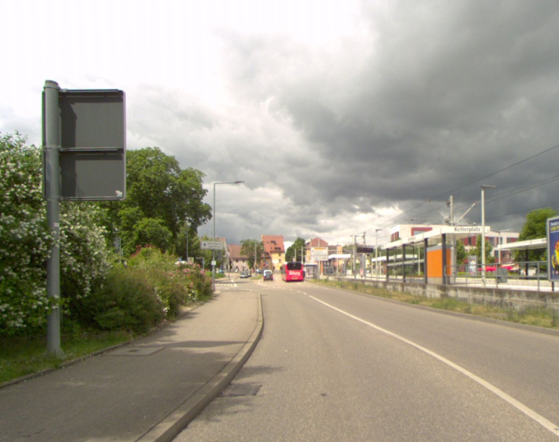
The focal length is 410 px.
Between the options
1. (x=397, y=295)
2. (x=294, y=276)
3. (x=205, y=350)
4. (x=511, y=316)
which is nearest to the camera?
(x=205, y=350)

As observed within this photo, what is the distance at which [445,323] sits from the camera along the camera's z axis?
12018 mm

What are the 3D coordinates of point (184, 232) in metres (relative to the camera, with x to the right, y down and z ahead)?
(-14.73, 2.38, 71.98)

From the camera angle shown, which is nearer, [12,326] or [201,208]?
[12,326]

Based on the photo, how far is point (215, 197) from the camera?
3215 centimetres

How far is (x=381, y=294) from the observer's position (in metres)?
23.5

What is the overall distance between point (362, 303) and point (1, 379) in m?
16.4

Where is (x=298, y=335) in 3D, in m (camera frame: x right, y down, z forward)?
(0.59, 3.18, 11.16)

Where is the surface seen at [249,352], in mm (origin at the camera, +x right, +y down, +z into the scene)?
(-549, 2740, 8462)

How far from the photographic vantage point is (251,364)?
25.5 ft

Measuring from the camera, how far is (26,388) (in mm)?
6055

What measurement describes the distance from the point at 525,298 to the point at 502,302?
139cm

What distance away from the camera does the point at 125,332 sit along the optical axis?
10.3 metres

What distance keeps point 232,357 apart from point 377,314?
29.7ft

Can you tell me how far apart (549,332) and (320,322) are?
710 centimetres

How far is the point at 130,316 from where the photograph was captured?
31.2 ft

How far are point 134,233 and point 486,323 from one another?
5311 centimetres

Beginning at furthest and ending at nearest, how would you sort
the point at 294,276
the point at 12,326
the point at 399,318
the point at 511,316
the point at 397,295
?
the point at 294,276 > the point at 397,295 > the point at 399,318 > the point at 511,316 > the point at 12,326

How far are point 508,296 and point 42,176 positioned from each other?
13.0 metres

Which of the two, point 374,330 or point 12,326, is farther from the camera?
point 374,330

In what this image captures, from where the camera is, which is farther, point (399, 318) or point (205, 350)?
point (399, 318)

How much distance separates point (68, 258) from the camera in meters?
8.82

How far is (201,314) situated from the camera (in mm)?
15877
